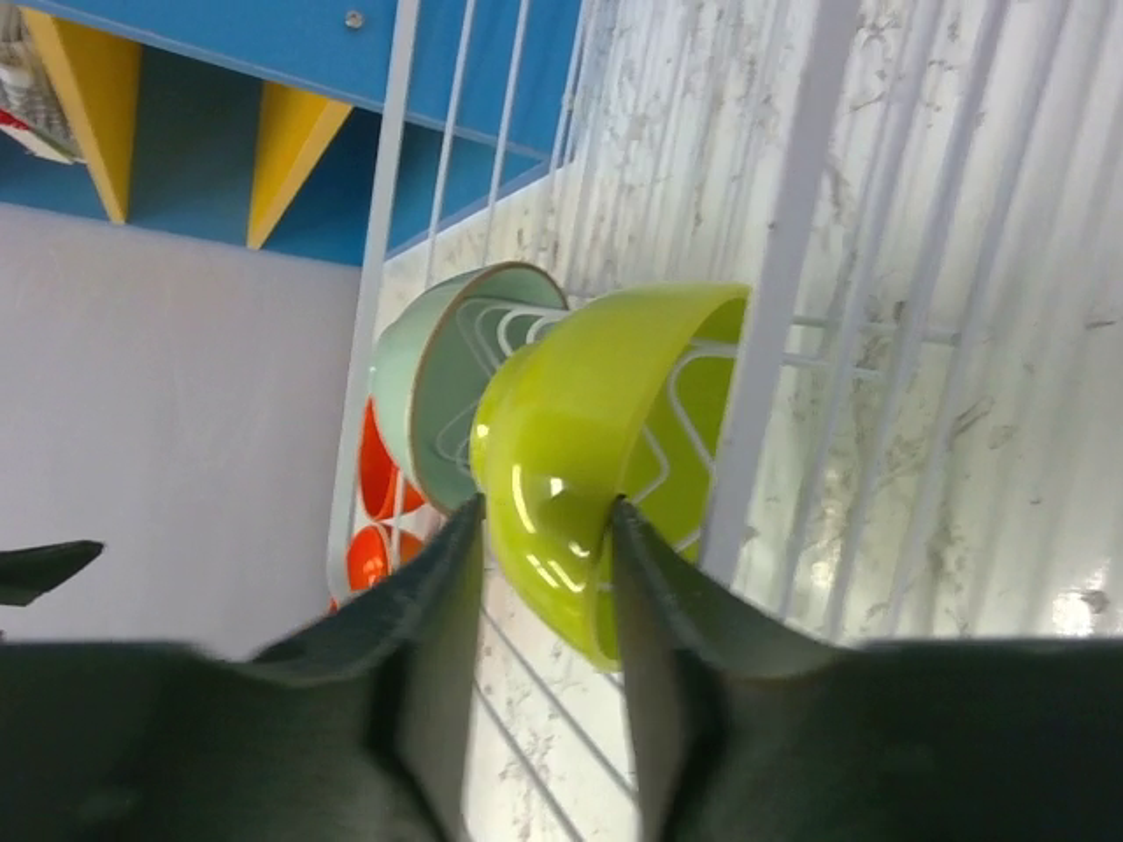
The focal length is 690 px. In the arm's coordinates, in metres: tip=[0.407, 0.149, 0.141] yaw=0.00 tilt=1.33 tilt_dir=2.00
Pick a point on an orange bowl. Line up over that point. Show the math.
Orange bowl: pixel (369, 553)
Where the gripper would land: (568, 518)
Gap right in the image ≈ -0.423 m
Gap up in the image ≈ 0.005 m, after correcting for the viewing angle (in raw pixels, the point is below the landing spot)
Image right, in the arm's axes = (cos(yaw), sin(yaw)) = (cos(0.00), sin(0.00)) = (1.000, 0.000)
Image up, in the arm's axes = (-sin(yaw), cos(yaw)) = (0.000, 1.000)
Move = gap right * image right + gap up * image up = -0.423 * (1.000, 0.000) + 0.005 * (0.000, 1.000) = (-0.423, 0.005) m
New position = tip + move = (0.407, 0.149) + (-0.423, 0.005) = (-0.016, 0.154) m
Length of the move = sqrt((-0.423)^2 + 0.005^2) = 0.423 m
Lined up already (within 0.02 m)? 0.423 >= 0.02, so no
